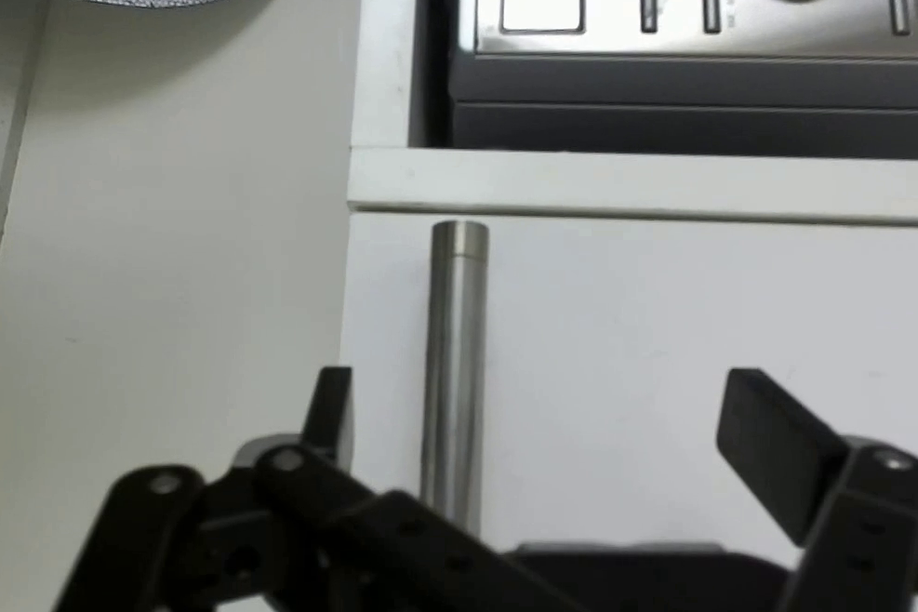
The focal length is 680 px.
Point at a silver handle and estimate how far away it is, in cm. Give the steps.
Location: (451, 461)
Opposite edges: (426, 376), (483, 378)
Size in the image = sqrt((483 - 426)^2 + (378 - 376)^2) = 57 px
Real size ≈ 1.5 cm
Distance from the camera = focal length * real size / size in the image = 680 * 1.5 / 57 = 17.9 cm
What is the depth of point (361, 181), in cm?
21.6
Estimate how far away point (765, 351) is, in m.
0.199
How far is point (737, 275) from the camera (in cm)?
20.4
